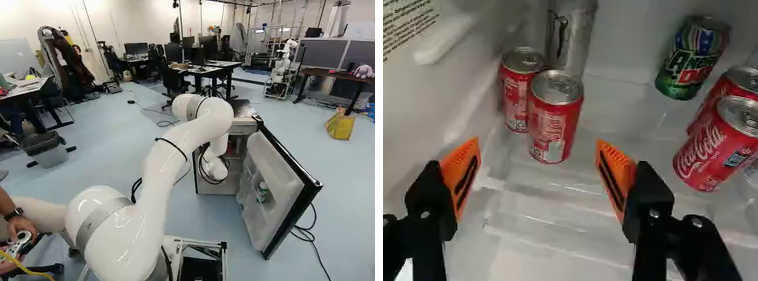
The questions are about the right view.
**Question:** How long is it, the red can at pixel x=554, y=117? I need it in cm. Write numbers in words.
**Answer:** eleven centimetres

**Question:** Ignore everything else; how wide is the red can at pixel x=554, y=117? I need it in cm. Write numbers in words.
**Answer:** five centimetres

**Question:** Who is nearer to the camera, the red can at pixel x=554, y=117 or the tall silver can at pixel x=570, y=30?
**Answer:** the red can

